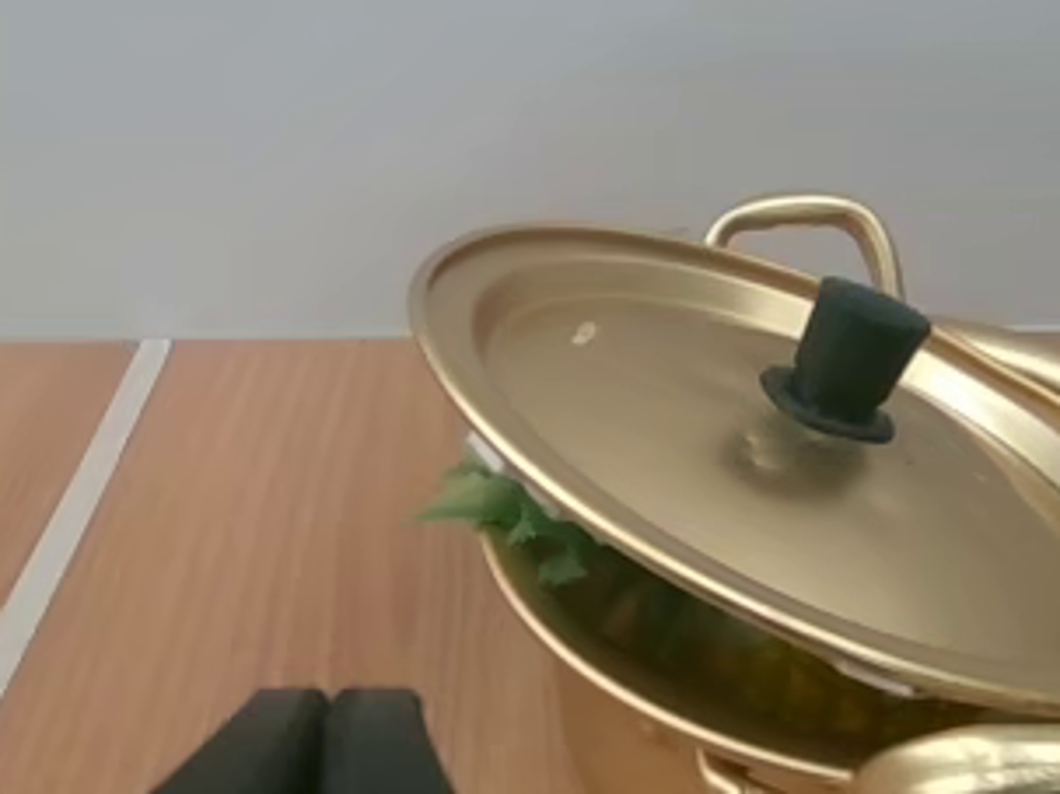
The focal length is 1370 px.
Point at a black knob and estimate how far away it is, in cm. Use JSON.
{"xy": [862, 337], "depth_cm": 25.3}
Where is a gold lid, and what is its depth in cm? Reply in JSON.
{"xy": [995, 557], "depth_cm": 25.0}
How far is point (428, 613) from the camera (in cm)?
35.9
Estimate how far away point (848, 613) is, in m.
0.21
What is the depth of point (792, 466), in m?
0.25
